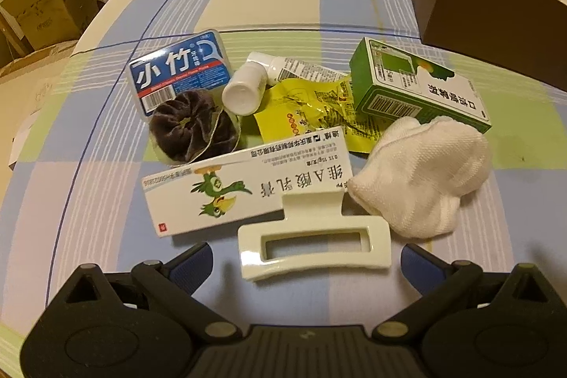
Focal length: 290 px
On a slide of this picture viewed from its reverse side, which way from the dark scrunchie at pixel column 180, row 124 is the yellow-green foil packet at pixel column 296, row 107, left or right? left
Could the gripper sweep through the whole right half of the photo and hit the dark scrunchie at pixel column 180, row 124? no
